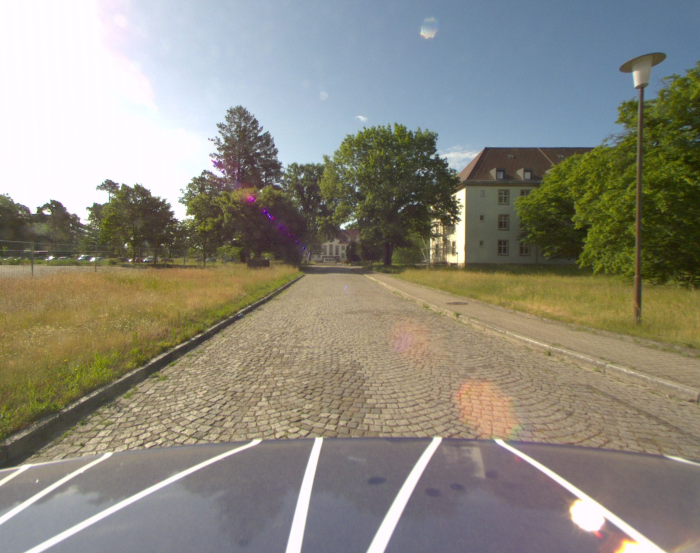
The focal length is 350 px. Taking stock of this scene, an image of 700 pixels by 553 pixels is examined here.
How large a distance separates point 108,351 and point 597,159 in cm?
2275

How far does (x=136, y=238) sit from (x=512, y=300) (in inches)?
1844

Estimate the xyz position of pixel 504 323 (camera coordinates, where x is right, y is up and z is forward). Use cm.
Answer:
(388, -117, 940)

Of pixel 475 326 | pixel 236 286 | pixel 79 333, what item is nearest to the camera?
pixel 79 333

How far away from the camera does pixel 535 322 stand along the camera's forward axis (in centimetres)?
940

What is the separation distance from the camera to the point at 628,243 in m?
17.7

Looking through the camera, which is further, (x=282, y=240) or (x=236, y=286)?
(x=282, y=240)

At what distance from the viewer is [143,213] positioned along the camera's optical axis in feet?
145

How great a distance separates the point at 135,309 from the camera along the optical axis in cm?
748

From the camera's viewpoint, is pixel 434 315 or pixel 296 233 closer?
pixel 434 315

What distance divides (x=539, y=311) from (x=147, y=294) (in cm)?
1141

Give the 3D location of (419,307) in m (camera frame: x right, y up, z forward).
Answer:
(2.44, -1.12, 13.11)

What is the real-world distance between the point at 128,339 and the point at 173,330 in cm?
126

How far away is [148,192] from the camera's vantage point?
46034mm

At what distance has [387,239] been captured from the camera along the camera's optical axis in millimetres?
39896

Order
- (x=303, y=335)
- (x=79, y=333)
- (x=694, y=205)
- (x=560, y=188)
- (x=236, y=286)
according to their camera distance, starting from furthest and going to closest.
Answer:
(x=560, y=188) → (x=694, y=205) → (x=236, y=286) → (x=303, y=335) → (x=79, y=333)

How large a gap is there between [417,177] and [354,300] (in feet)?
106

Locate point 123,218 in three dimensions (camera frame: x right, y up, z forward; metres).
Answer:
(-30.56, 7.86, 44.35)

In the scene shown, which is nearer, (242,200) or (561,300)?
(561,300)

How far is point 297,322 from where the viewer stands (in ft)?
30.4

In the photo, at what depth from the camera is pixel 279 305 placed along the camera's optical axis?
13.1m

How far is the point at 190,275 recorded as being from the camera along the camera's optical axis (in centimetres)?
1658

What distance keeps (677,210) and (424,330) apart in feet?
38.5
